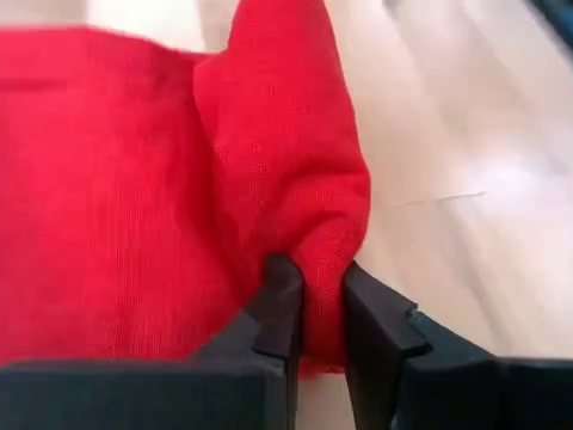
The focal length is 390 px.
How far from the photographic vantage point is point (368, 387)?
77mm

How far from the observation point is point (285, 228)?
0.10m

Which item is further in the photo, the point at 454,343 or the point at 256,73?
the point at 256,73

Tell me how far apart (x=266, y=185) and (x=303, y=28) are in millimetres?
47

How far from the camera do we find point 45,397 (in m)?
0.04

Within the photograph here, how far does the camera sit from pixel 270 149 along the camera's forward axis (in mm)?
98

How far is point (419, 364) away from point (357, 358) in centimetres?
2.9

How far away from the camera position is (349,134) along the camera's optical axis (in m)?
0.10

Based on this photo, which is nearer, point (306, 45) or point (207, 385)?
point (207, 385)

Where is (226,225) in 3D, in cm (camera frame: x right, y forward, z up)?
(-1.6, 10.2, -0.3)

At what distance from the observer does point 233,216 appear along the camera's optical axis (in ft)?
0.33

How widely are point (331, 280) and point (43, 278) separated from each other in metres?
0.07

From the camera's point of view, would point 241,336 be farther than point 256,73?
No

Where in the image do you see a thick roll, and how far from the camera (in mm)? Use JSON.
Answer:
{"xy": [295, 169], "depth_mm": 98}

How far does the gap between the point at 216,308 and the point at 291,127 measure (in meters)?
0.05

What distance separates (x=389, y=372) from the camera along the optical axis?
0.07 m

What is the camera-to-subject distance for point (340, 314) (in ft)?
0.29

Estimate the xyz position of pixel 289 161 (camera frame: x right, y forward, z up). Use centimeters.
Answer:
(0.1, 9.8, 1.3)
